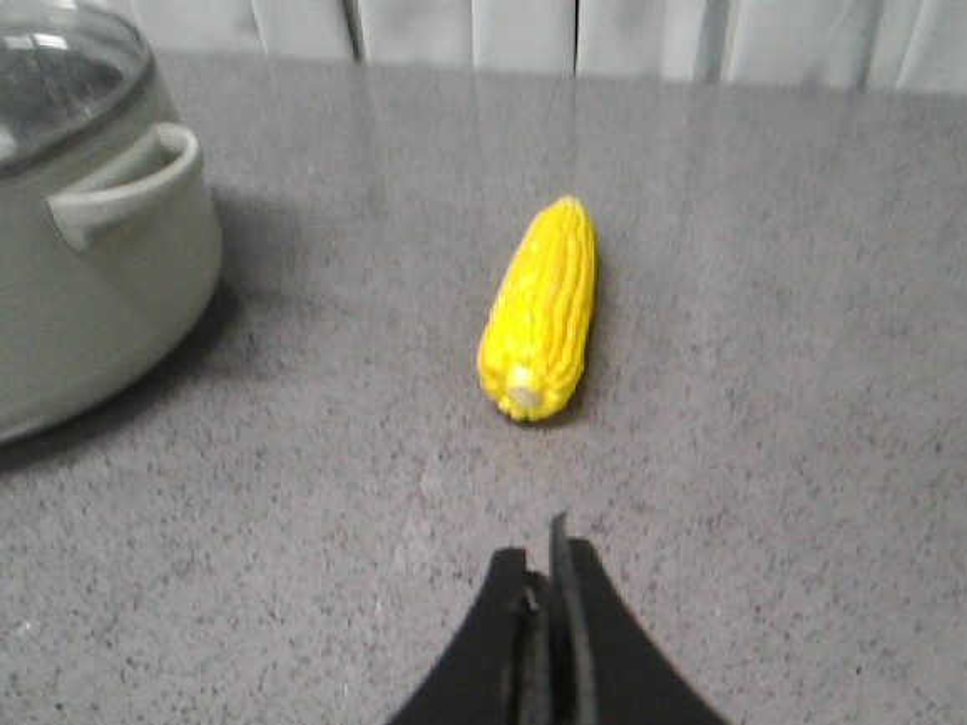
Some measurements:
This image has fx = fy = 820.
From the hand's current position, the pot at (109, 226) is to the left.
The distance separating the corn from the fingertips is 10.5 inches.
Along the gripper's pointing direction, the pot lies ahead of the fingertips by 10.0 inches.
